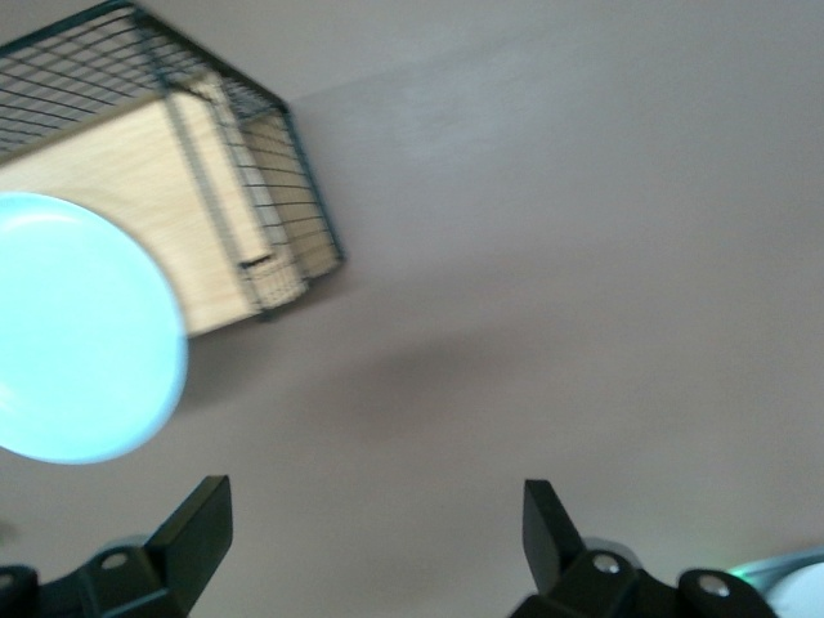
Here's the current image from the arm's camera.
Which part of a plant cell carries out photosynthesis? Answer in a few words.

The chloroplast

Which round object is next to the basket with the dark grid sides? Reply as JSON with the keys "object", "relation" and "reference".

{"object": "light blue plate", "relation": "next to", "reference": "basket"}

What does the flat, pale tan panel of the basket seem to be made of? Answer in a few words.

Light-coloured wood

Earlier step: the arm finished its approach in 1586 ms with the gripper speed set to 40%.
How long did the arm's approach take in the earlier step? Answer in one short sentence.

The approach took 1586 ms.

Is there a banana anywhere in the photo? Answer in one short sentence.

No, there is no banana in the photo.

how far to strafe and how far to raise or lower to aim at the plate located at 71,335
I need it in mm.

228 mm left; 21 mm up

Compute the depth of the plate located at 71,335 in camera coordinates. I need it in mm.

approx. 345 mm

